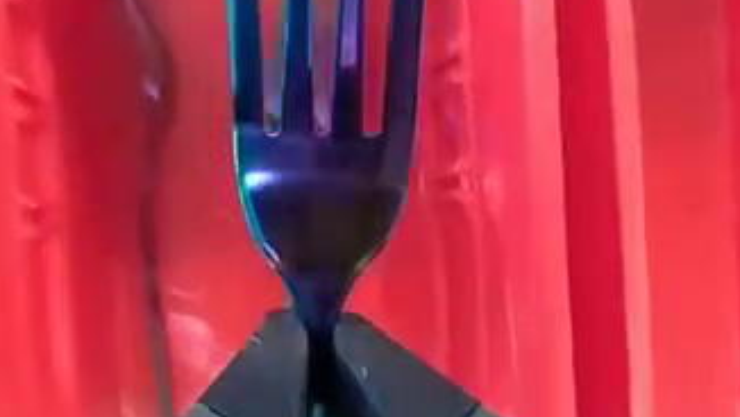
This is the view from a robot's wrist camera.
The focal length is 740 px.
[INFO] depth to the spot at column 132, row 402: 0.203 meters
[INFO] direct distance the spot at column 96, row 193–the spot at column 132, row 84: 0.036 meters
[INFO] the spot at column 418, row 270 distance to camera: 0.204 meters
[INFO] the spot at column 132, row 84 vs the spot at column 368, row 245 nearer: the spot at column 368, row 245
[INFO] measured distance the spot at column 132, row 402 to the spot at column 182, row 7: 0.116 meters
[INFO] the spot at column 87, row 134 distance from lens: 0.190 meters
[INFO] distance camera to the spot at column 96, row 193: 0.193 meters
